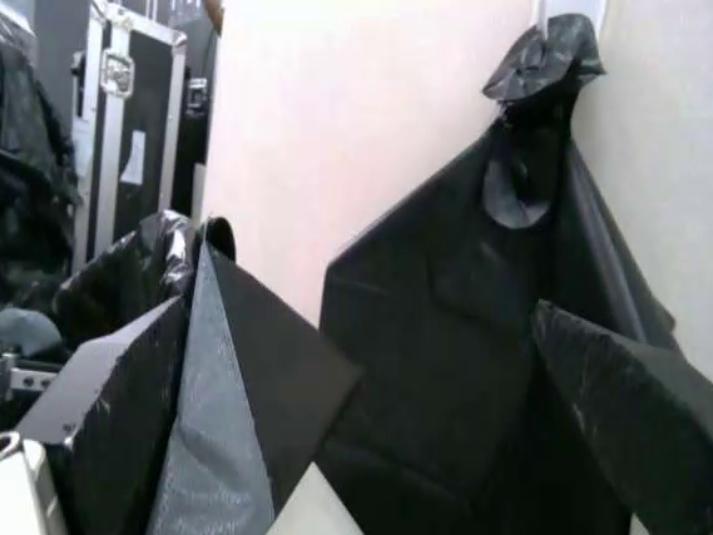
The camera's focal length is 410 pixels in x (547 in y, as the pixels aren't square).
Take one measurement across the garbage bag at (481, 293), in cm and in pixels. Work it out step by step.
Physical span ~ 24.2 cm
Opposite edges: (323, 293), (651, 295)
Span in pixels = sqrt((651 - 323)**2 + (295 - 293)**2) = 328 px
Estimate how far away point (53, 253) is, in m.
0.97
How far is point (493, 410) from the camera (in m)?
0.32
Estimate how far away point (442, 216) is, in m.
0.34
